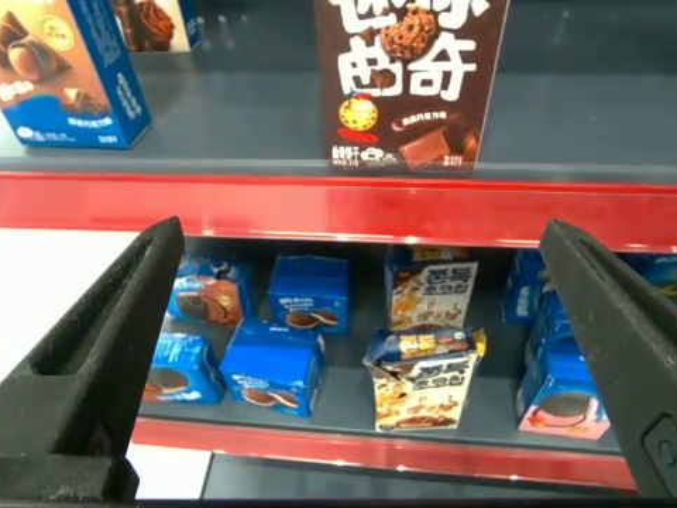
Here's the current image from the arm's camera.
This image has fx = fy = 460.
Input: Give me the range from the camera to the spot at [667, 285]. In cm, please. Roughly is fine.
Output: 62
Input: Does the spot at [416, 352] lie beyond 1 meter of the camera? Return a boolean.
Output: false
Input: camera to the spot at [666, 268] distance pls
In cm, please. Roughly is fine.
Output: 60
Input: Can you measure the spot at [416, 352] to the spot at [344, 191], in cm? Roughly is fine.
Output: 25
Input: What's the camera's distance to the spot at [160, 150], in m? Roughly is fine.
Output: 0.30
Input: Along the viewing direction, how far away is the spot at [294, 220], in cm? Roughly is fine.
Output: 29
